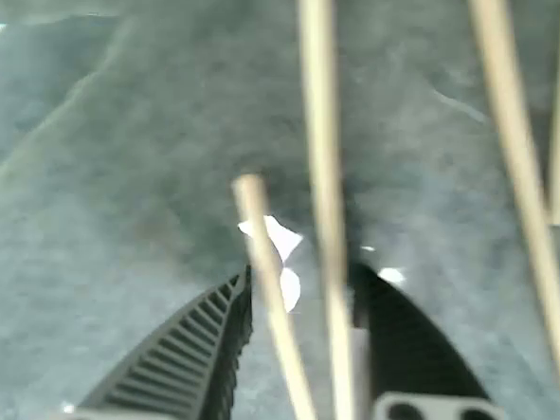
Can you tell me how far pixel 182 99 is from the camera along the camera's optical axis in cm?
9.8

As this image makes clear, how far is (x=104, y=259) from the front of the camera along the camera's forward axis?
4.56 inches

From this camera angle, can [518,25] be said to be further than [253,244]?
No

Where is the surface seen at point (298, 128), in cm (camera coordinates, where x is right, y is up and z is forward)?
(0.4, 2.0, 10.4)

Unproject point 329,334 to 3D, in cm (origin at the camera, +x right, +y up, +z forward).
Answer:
(1.6, -4.0, 13.7)

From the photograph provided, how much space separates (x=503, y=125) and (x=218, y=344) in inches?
3.34

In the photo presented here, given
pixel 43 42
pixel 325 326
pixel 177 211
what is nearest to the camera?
pixel 43 42

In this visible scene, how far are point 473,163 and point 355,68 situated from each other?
40mm

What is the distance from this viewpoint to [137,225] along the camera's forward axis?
112 mm

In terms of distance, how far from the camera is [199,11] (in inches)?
3.51

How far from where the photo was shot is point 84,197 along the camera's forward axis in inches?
4.23

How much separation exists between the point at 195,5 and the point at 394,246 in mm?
79

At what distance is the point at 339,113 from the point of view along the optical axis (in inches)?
4.01

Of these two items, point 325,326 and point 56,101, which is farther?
point 325,326

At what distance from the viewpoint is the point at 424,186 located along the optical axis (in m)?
0.11

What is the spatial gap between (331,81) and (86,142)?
0.193 feet

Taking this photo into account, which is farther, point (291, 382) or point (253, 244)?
point (291, 382)

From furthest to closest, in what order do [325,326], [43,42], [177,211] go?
[325,326]
[177,211]
[43,42]

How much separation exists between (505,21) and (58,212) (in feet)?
0.37

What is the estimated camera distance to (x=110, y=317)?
0.12 meters

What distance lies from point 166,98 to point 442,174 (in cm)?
7.1

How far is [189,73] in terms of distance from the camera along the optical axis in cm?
9.5

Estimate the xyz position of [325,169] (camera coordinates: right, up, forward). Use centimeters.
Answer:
(1.2, 1.0, 10.8)
